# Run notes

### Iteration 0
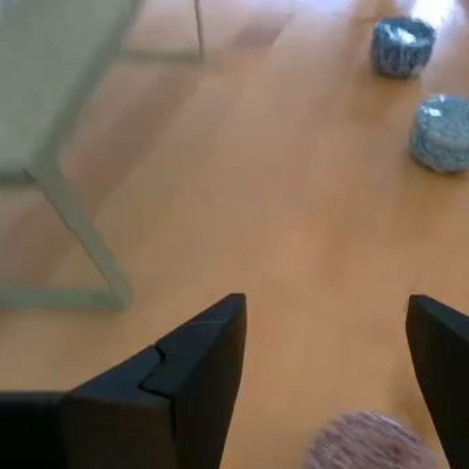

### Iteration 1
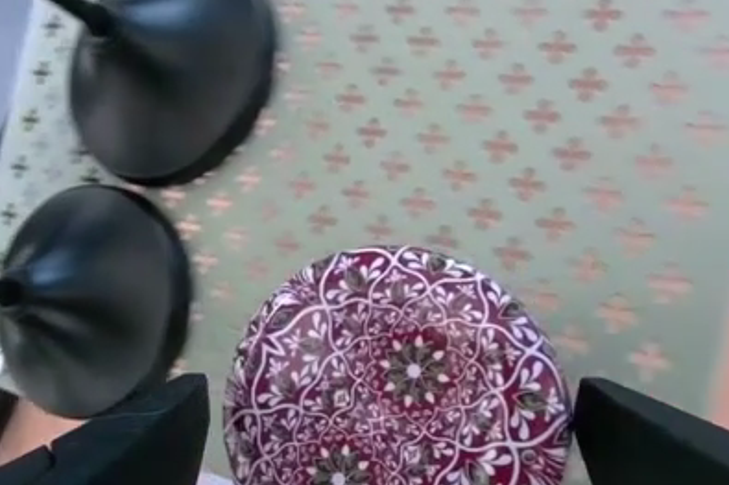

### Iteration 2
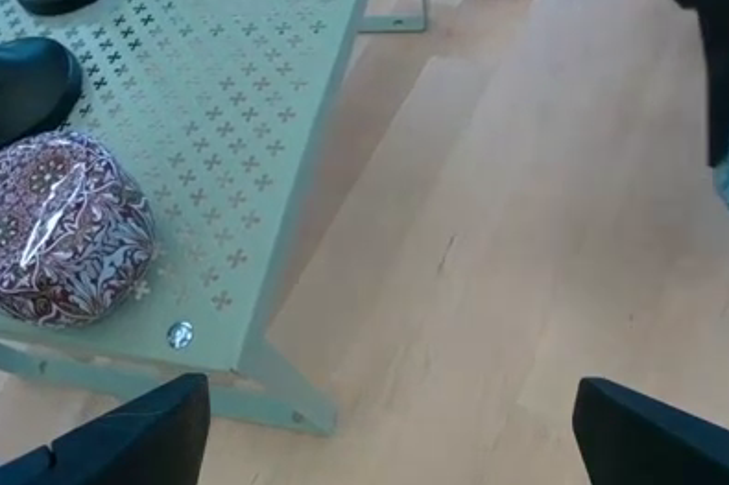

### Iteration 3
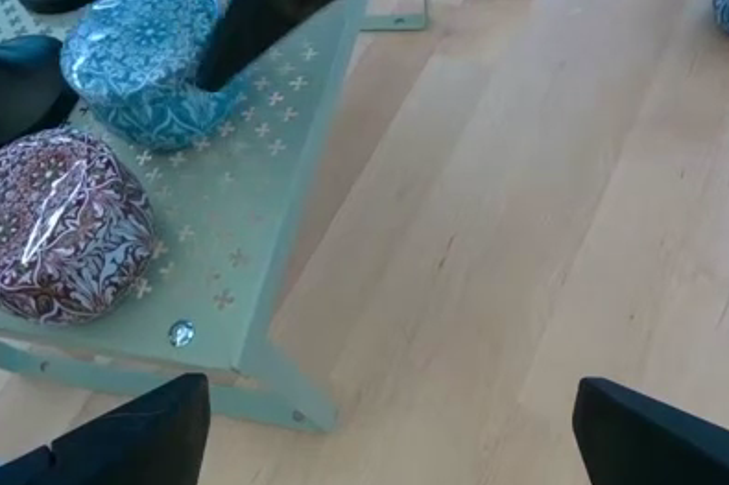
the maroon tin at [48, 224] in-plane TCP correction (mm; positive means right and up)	[-96, 15]
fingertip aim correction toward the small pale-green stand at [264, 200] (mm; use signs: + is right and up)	[-36, 14]
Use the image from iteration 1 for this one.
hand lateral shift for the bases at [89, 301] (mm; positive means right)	-73
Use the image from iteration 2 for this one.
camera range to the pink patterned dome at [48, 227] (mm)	180
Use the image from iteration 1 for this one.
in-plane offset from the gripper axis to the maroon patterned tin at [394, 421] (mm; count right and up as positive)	[1, -3]
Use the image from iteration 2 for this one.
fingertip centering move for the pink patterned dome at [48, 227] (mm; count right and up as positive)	[-96, 14]
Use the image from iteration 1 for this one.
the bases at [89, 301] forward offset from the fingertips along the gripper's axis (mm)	46
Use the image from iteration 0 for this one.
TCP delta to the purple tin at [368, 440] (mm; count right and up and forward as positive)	[31, -113, 68]
